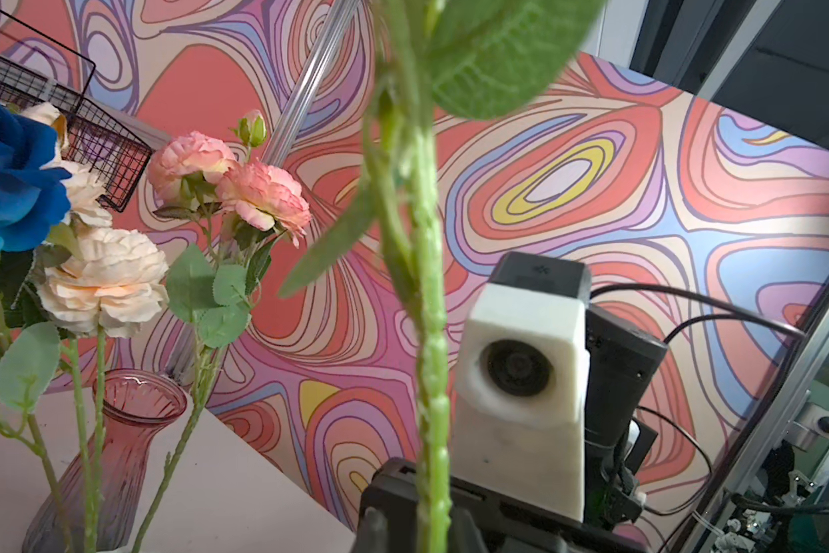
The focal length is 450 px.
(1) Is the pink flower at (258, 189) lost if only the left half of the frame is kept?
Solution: No.
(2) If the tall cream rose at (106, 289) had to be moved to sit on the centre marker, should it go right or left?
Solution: Right.
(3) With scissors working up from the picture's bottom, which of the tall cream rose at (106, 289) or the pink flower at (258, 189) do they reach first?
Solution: The tall cream rose.
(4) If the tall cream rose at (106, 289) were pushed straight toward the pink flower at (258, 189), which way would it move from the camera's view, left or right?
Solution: Right.
